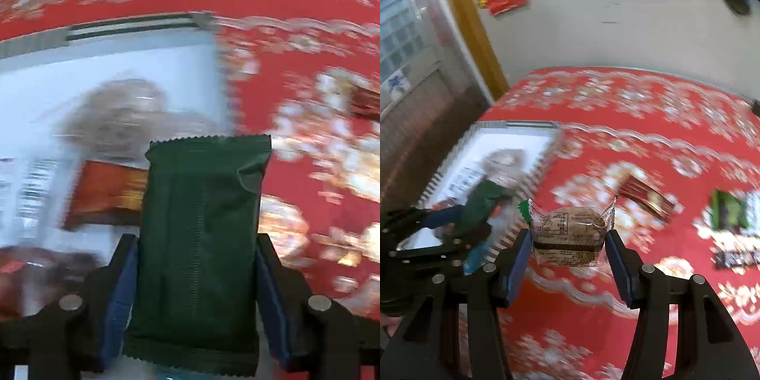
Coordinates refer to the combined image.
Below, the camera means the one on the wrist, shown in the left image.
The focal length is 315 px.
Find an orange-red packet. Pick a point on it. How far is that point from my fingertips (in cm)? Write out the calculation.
Where the fingertips would meet: at (192, 243), depth ≈ 13.1 cm
Orange-red packet: at (109, 191), depth ≈ 17.2 cm
Ahead = object depth - fingertip depth = 17.2 - 13.1 = 4.1 cm
Right of the fingertips ≈ -4.7 cm
Down from the fingertips ≈ -1.8 cm
Distance = √(ahead² + right² + down²) = √(4.1² + (-4.7)² + (-1.8)²) = 6.5 cm
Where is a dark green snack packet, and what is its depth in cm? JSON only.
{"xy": [201, 250], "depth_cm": 10.9}
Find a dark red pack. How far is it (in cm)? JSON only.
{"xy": [19, 280], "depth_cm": 13.5}
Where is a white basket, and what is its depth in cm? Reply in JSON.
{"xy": [96, 50], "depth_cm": 25.5}
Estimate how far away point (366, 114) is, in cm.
23.3
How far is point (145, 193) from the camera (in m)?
0.123
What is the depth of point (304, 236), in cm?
18.9
